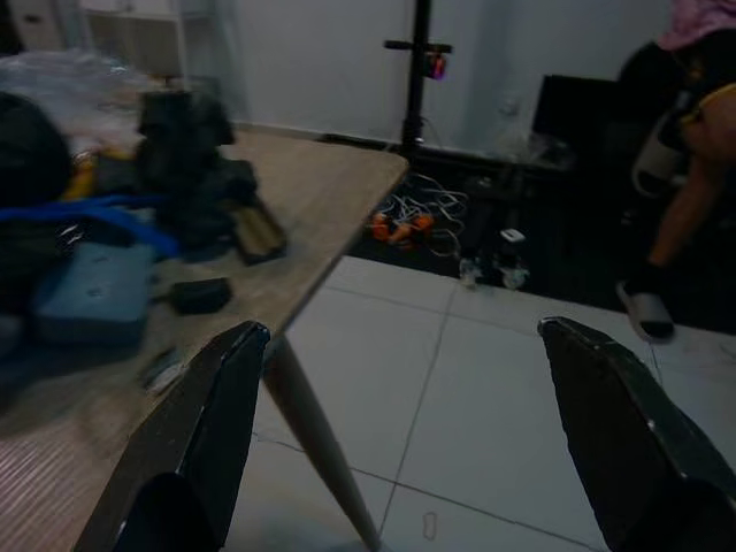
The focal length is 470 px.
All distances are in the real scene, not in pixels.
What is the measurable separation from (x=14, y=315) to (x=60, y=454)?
0.082 meters

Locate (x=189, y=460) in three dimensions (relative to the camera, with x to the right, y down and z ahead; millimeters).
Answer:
(-26, 26, 66)

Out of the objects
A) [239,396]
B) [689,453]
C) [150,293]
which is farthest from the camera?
[150,293]

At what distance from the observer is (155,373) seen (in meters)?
0.224

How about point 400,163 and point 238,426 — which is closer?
point 238,426

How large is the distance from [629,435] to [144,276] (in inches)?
9.68

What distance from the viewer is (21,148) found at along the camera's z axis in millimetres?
249

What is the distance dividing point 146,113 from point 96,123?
103 mm

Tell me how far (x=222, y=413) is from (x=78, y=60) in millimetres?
374

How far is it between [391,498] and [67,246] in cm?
79.2

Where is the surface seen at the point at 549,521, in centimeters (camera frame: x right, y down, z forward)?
(31.4, 44.3, 84.0)

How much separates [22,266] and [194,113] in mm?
139

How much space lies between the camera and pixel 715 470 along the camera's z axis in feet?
0.210

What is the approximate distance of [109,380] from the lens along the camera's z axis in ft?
0.724

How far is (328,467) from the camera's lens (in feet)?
1.984

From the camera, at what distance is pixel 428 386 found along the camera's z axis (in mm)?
1106

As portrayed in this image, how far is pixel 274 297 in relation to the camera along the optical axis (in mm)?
272

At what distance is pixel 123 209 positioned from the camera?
267mm

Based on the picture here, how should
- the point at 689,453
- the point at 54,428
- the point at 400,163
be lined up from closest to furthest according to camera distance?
the point at 689,453 → the point at 54,428 → the point at 400,163

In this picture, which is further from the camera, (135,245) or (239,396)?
(135,245)

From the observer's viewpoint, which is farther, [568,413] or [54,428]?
[54,428]

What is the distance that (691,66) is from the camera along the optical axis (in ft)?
3.537

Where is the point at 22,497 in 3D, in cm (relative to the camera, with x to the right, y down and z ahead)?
(-13.3, 8.4, 17.8)
